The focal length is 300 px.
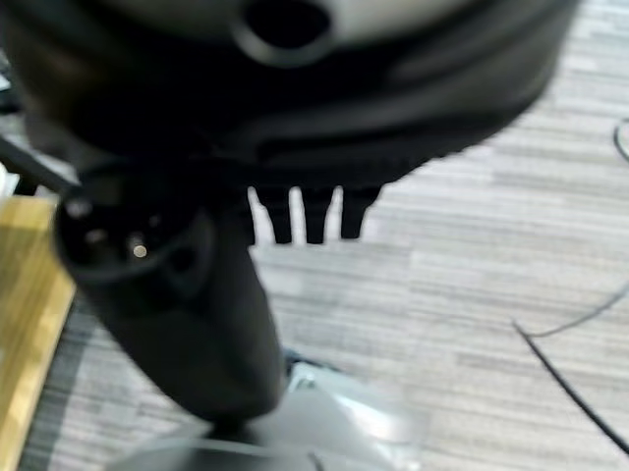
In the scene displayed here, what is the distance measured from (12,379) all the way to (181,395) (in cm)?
58.1

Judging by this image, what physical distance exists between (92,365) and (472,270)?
29.17 inches

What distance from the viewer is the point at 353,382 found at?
517mm

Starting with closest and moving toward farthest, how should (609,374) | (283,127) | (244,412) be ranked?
(283,127), (244,412), (609,374)

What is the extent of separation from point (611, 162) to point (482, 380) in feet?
1.692

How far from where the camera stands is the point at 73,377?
55.7cm

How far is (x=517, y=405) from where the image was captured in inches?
19.24

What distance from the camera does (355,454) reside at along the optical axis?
12.5 cm

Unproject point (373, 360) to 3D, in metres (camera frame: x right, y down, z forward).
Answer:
(0.106, 0.207, 0.525)

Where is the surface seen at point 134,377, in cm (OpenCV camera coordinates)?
(-33.6, 24.8, 55.1)

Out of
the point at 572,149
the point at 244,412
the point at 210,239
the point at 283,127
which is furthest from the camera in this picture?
the point at 572,149

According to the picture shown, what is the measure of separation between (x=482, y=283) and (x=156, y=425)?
0.641 m

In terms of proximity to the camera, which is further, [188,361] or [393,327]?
[393,327]

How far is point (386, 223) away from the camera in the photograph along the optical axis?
0.598m

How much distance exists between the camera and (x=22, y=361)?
46.3 cm

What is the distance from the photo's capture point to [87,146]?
54 mm

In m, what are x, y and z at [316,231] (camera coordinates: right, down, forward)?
(0.001, -0.006, 0.127)

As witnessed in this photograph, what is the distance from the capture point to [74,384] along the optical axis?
1.817ft

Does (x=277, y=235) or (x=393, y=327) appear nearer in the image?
(x=277, y=235)

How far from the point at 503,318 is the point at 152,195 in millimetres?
611

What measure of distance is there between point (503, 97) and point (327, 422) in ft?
0.513

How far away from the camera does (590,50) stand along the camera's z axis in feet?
2.216

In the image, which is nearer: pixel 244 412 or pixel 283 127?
pixel 283 127
